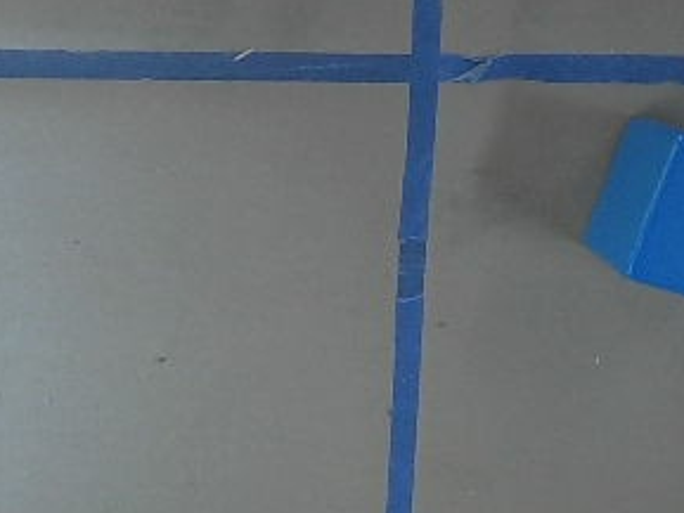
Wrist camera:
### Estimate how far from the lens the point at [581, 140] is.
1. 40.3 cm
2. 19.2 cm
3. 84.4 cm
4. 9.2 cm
1.

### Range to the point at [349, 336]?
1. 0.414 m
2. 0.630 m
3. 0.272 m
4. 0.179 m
1.

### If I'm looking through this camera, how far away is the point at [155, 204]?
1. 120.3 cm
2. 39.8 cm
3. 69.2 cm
2.

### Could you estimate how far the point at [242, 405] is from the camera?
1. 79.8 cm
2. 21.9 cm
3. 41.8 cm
3.

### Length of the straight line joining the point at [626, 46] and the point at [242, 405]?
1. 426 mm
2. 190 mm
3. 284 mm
2.

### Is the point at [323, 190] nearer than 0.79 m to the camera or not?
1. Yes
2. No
1.

